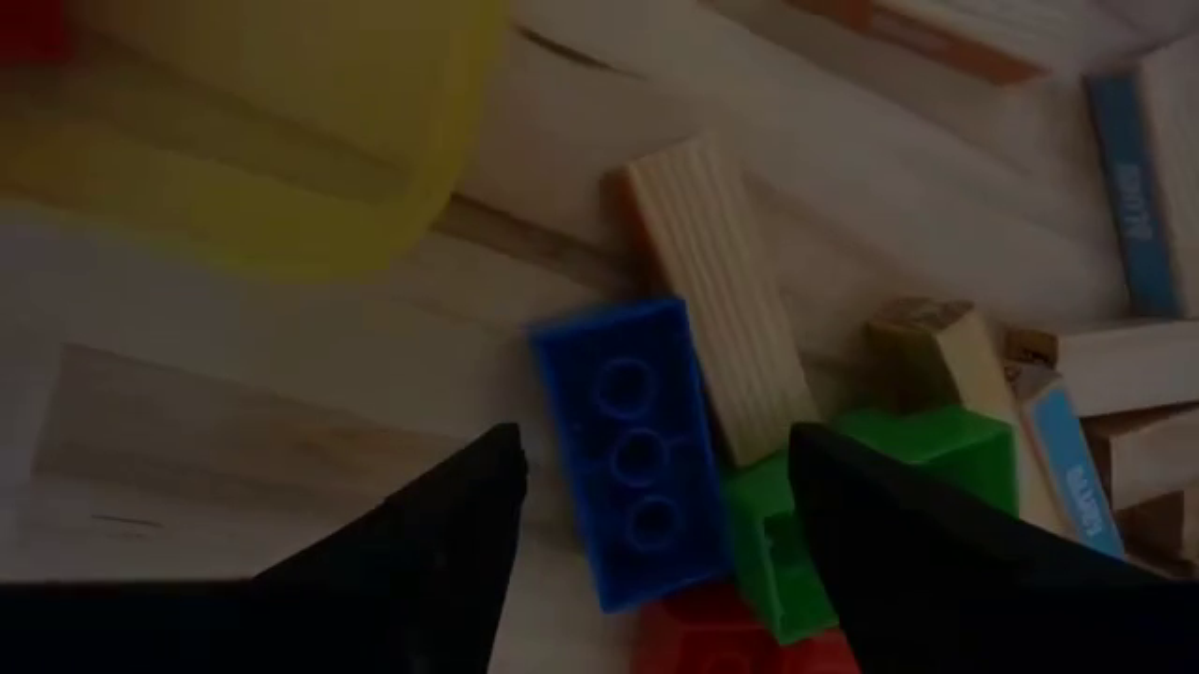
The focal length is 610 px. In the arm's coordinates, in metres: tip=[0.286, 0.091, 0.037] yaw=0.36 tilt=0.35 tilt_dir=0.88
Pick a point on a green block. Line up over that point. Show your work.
Green block: pixel (947, 440)
Spot straight below the gripper: (618, 412)
Offset right in the image ≈ 0.073 m
Offset up in the image ≈ -0.008 m
Image right, in the arm's axes = (cos(yaw), sin(yaw)) = (cos(0.36), sin(0.36)) = (0.936, 0.352)
Image up, in the arm's axes = (-sin(yaw), cos(yaw)) = (-0.352, 0.936)
Move = offset right × image right + offset up × image up = 0.073 × (0.936, 0.352) + (-0.008) × (-0.352, 0.936) = (0.071, 0.018) m
Target = tip + move = (0.286, 0.091) + (0.071, 0.018) = (0.357, 0.109) m
Distance to move = √(0.071² + 0.018²) = 0.073 m
Lined up already (within 0.02 m)? 0.073 ≥ 0.02, so no
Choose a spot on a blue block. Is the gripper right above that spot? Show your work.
Blue block: pixel (613, 354)
Spot straight below the gripper: (618, 412)
Offset right in the image ≈ 0.000 m
Offset up in the image ≈ 0.013 m
Image right, in the arm's axes = (cos(yaw), sin(yaw)) = (cos(0.36), sin(0.36)) = (0.936, 0.352)
Image up, in the arm's axes = (-sin(yaw), cos(yaw)) = (-0.352, 0.936)
Move = offset right × image right + offset up × image up = 0.000 × (0.936, 0.352) + 0.013 × (-0.352, 0.936) = (-0.005, 0.012) m
Target = tip + move = (0.286, 0.091) + (-0.005, 0.012) = (0.281, 0.103) m
Distance to move = √((-0.005)² + 0.012²) = 0.013 m
Lined up (within 0.02 m)? 0.013 < 0.02, so yes
